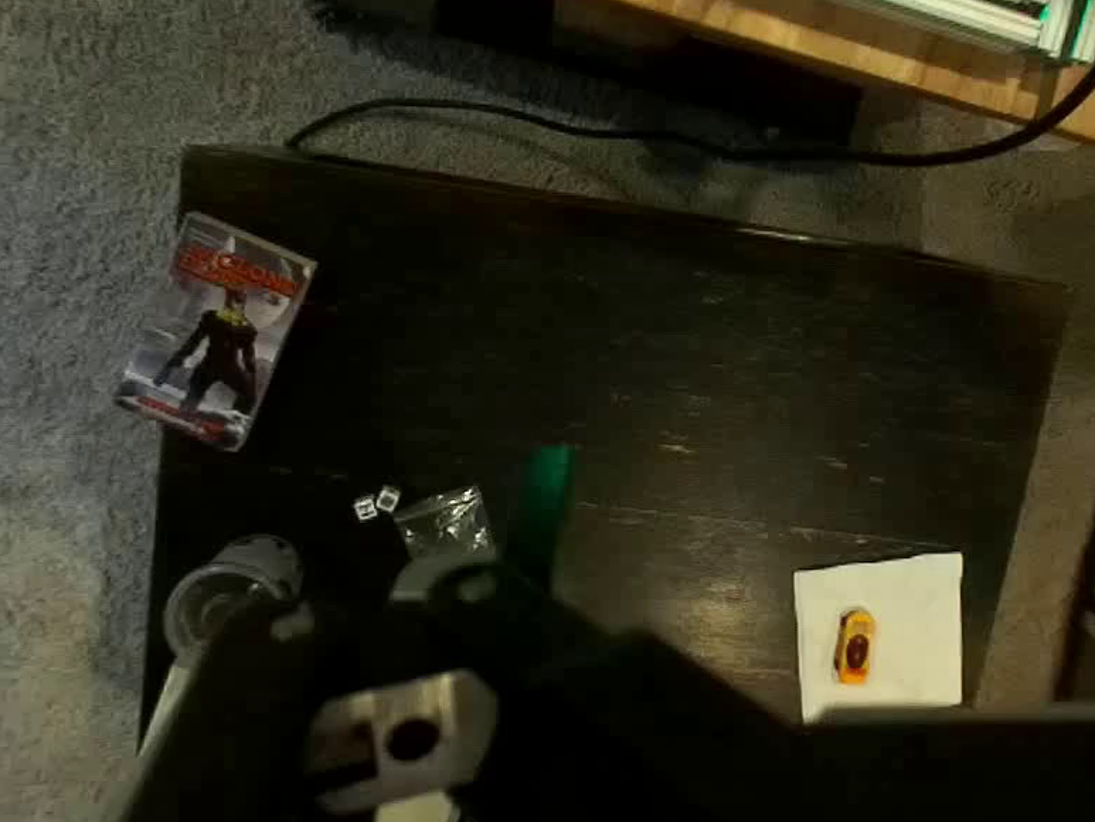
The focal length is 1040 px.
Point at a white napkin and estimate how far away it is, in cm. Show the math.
Position in the image: (918, 629)
Opposite edges: (794, 640), (962, 624)
Size in pixels = √((962 - 794)² + (640 - 624)²) = 169 px
Physical size ≈ 16.9 cm
Distance from the camera = focal length · physical size / size in pixels = 1040 · 16.9 / 169 = 104.0 cm
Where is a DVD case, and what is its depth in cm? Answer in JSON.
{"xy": [218, 332], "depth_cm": 90.0}
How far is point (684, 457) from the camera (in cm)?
96.6
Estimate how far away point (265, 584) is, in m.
0.80
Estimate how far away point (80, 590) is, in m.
1.35
